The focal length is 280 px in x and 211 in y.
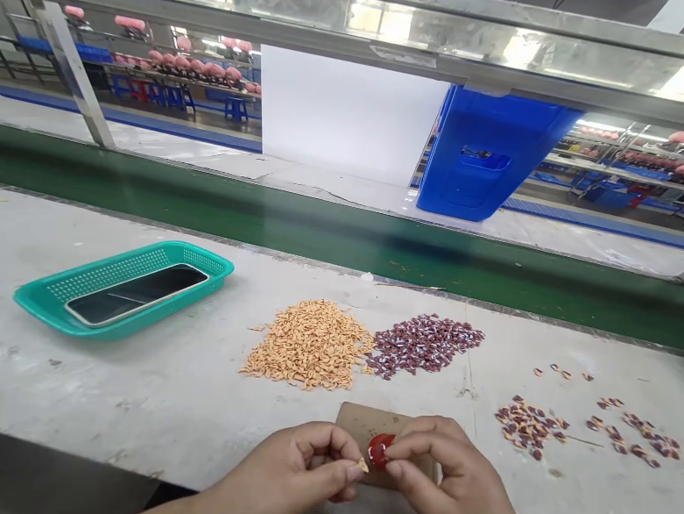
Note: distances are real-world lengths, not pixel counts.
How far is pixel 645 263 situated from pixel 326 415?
1228mm

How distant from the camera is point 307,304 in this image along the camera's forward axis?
1.512 feet

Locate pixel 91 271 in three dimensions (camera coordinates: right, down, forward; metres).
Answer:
(-0.350, 0.029, 0.424)

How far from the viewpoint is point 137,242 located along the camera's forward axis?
0.571 m

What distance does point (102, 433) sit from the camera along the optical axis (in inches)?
11.26

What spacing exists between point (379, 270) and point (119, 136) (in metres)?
1.282

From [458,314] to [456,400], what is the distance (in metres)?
0.197

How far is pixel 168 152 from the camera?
1.094 m

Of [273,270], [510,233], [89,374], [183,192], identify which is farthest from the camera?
[510,233]

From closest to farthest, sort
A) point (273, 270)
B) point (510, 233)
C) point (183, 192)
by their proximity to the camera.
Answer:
point (273, 270) → point (183, 192) → point (510, 233)

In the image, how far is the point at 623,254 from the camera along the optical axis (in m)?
0.928

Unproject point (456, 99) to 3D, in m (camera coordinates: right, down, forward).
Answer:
(0.304, -0.544, 0.724)

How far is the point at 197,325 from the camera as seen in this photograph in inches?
16.22

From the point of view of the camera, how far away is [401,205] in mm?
974

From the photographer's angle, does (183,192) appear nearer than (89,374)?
No

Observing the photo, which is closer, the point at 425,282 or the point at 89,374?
the point at 89,374

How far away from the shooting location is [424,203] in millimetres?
969

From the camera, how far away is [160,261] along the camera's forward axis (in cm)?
49.8

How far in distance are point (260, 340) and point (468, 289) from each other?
0.433 metres

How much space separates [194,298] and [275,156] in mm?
1073

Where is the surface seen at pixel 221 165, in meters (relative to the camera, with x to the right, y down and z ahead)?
(-0.426, -0.434, 1.062)

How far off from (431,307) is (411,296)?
0.046 meters
